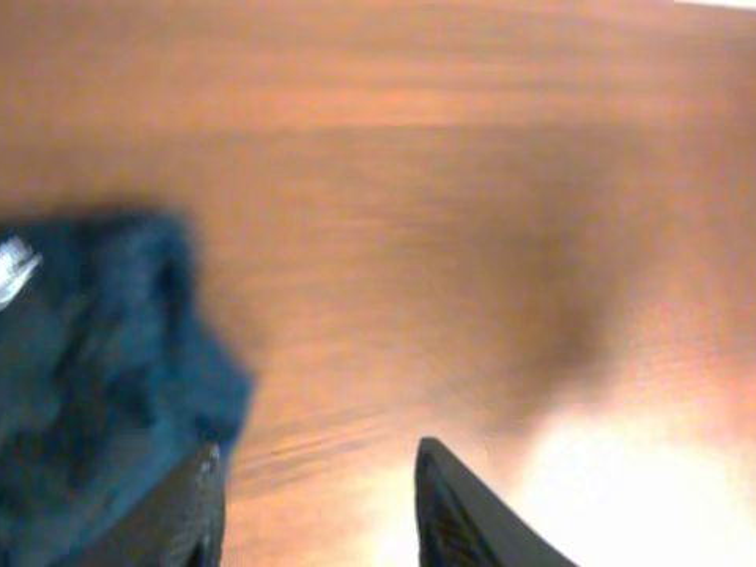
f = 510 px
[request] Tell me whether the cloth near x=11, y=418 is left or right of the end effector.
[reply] left
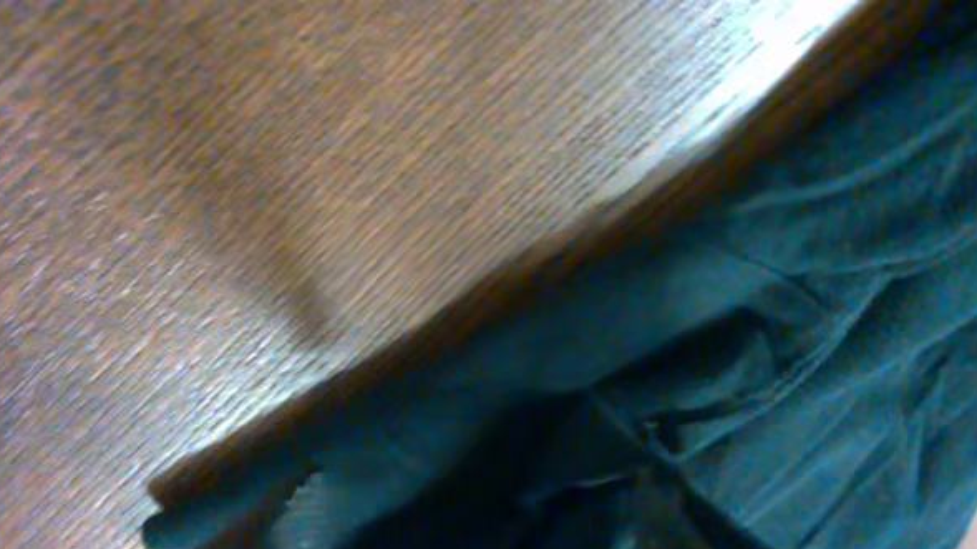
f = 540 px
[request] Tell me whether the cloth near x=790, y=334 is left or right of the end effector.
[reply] right
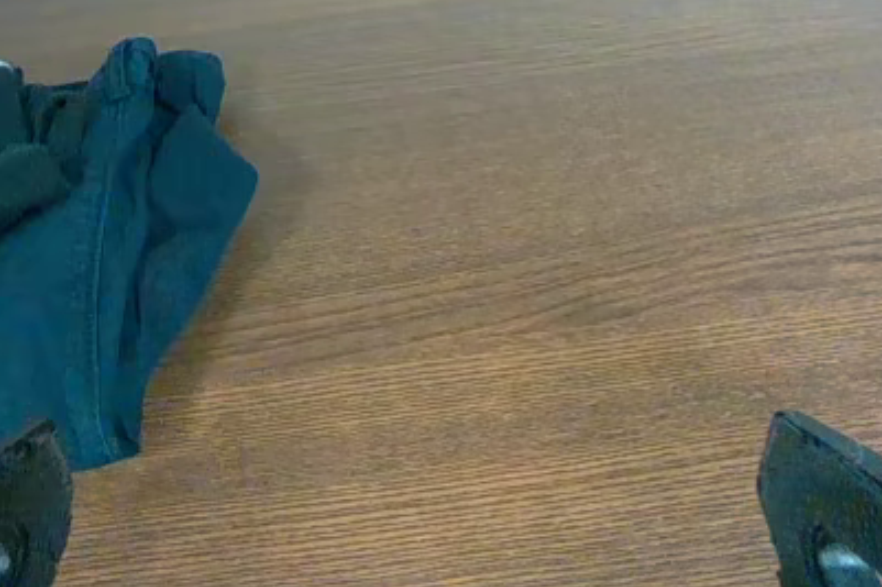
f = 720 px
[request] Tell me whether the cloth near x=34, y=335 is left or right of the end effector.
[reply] left
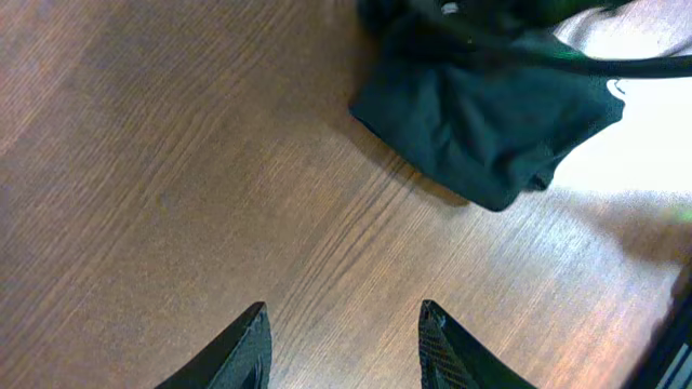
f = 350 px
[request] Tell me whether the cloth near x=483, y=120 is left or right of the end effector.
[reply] right
